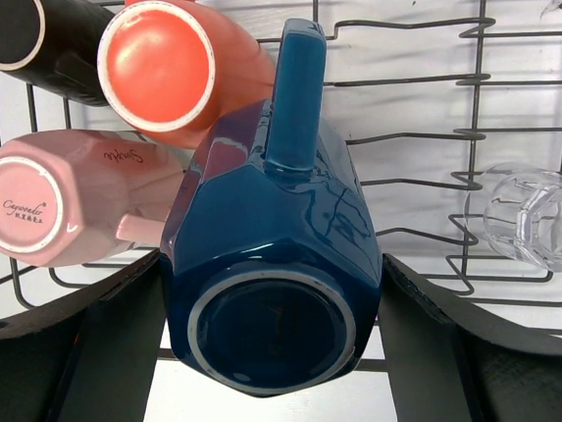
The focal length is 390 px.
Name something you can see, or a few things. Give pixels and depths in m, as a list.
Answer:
- glossy blue handled mug (272, 261): 0.098 m
- orange mug (164, 70): 0.177 m

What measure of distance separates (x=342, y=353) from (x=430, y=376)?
0.025 metres

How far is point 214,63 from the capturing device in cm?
17.3

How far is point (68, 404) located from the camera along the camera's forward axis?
0.265 feet

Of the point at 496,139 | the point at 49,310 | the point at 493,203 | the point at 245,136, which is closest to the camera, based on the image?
the point at 49,310

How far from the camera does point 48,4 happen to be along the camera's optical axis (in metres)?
0.207

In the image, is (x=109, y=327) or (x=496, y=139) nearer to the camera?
(x=109, y=327)

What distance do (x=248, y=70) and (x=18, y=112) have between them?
238 millimetres

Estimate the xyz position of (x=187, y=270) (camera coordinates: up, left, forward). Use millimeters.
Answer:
(-15, 24, 99)

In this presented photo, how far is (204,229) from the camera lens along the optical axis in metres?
0.105

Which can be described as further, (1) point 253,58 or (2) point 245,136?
(1) point 253,58

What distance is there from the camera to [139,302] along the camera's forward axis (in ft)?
0.384

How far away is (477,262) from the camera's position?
0.971ft

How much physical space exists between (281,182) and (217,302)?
0.038 meters

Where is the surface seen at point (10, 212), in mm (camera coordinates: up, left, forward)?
(-1, 133, 189)

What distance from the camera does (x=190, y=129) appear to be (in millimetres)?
185

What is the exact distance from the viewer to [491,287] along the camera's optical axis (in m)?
0.298

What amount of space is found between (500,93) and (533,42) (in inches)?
1.55
